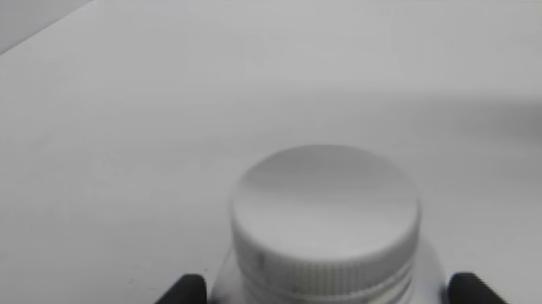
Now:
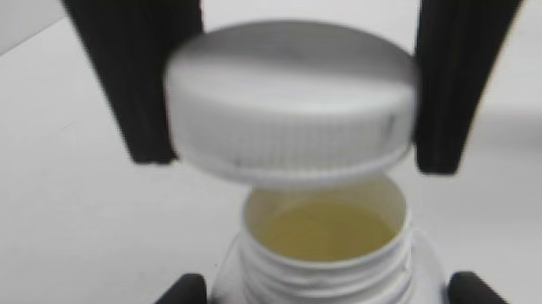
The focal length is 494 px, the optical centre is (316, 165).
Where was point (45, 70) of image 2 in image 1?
[36, 75]
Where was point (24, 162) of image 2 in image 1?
[16, 167]
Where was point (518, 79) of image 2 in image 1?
[510, 80]
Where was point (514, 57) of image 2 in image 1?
[505, 59]
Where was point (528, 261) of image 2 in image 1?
[523, 261]
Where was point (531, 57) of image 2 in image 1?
[522, 59]
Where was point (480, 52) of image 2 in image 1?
moved
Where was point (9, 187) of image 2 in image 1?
[1, 193]
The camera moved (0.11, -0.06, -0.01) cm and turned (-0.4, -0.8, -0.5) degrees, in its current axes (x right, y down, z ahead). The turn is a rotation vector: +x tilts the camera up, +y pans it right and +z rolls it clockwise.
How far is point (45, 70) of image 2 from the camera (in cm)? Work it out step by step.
Same point in image 1: (36, 75)
Lens distortion: small
Without the rotation = (36, 75) rotated by (0.4, 0.8, 0.5) degrees = (45, 70)
Shift in x = 45 - 45 = 0 px, too small to triangulate
Depth ≈ 45.0 cm
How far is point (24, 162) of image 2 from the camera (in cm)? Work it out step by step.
Same point in image 1: (16, 167)
Lens distortion: small
Without the rotation = (16, 167) rotated by (0.4, 0.8, 0.5) degrees = (25, 161)
Shift in x = 25 - 24 = 1 px, too small to triangulate
Depth ≈ 32.9 cm
